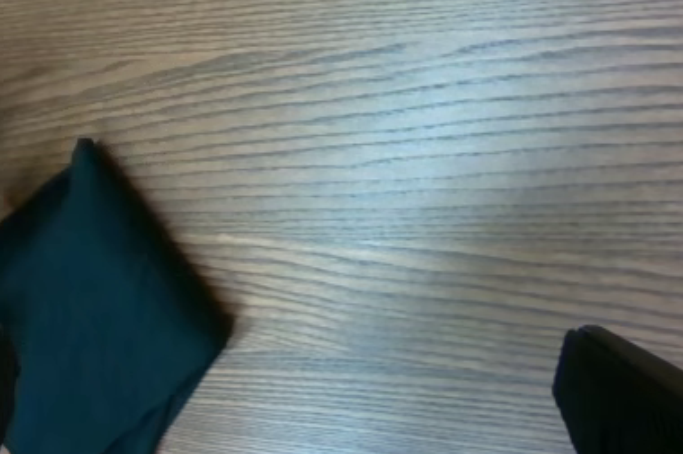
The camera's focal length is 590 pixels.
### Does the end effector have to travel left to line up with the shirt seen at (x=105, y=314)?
Yes.

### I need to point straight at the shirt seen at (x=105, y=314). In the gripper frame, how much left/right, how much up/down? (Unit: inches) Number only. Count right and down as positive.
(-4.8, 7.6)

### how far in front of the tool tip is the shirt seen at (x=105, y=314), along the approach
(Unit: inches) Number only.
9.0

